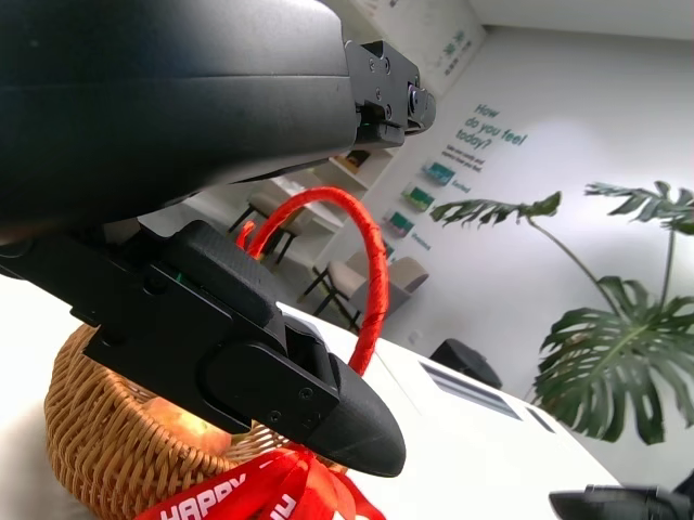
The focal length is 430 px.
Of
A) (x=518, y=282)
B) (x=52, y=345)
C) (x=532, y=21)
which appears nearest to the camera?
(x=52, y=345)

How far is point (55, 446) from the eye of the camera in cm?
21.7

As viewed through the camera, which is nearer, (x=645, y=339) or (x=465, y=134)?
(x=645, y=339)

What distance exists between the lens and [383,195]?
408.4 cm

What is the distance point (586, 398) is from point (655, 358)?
255mm

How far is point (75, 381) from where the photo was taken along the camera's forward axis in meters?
0.221

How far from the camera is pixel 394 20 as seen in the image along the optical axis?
11.998ft

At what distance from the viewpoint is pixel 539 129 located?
3.199m

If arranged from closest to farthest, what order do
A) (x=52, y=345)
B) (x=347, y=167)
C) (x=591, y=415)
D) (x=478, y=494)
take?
(x=52, y=345)
(x=478, y=494)
(x=591, y=415)
(x=347, y=167)

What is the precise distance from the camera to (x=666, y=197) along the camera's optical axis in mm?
2030

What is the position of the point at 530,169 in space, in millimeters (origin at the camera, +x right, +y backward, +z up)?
(1297, -3120, 661)

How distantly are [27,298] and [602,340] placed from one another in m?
1.553

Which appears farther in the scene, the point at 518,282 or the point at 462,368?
the point at 518,282

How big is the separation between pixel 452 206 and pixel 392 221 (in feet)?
5.424

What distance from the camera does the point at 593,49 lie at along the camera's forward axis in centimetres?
313.9

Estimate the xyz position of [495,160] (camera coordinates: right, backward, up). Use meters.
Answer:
(1.114, -3.361, 0.779)

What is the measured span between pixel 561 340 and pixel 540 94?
2.499 meters

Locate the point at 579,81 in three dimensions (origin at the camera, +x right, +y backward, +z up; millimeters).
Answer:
(1662, -3122, 1310)

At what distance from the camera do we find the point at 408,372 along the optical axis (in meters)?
0.773

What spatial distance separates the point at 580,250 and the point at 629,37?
163.3 centimetres

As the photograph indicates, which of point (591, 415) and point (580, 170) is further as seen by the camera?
point (580, 170)

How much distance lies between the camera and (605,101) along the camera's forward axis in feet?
9.609

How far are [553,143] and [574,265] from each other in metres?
0.971
